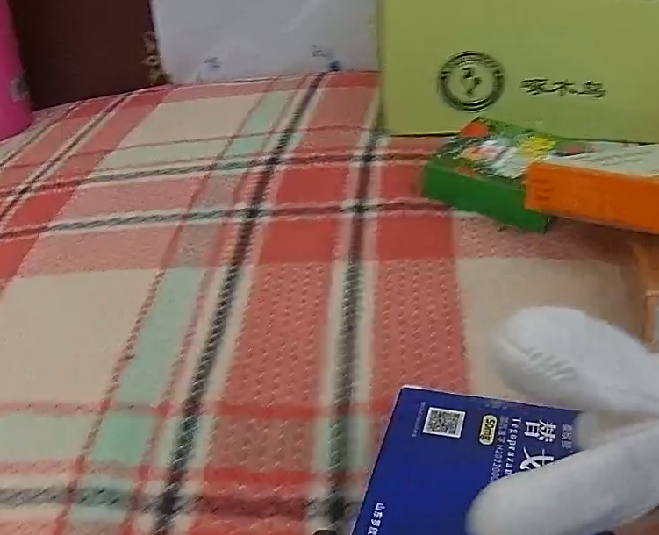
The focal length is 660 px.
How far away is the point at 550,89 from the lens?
33.3 centimetres

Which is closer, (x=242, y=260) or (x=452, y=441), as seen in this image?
(x=452, y=441)

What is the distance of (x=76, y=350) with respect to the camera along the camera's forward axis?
240 mm

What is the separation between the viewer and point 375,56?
0.493m

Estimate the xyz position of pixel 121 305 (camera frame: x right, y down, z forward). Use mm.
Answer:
(-86, 13, 260)

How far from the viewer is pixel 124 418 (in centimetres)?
20.8

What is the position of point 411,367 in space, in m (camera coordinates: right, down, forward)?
(0.027, 0.034, 0.215)

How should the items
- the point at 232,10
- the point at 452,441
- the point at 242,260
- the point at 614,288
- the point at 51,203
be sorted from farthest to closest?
the point at 232,10, the point at 51,203, the point at 242,260, the point at 614,288, the point at 452,441

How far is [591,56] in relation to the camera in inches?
12.52

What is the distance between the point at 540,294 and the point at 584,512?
0.456ft

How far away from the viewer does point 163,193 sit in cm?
33.7

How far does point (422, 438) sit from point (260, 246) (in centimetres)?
15.5

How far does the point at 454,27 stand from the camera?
0.320 metres

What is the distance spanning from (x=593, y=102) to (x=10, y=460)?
32.6cm

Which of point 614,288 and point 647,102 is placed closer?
point 614,288

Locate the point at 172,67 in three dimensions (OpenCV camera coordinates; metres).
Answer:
(-0.132, -0.165, 0.509)

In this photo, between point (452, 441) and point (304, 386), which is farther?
point (304, 386)

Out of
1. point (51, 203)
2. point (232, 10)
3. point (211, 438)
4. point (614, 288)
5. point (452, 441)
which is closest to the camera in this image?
point (452, 441)

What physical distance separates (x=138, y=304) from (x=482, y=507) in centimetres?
18.4

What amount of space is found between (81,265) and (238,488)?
0.155 meters

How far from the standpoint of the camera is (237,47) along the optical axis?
0.498 meters

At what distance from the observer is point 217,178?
0.342 meters

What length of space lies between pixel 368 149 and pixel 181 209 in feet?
0.342
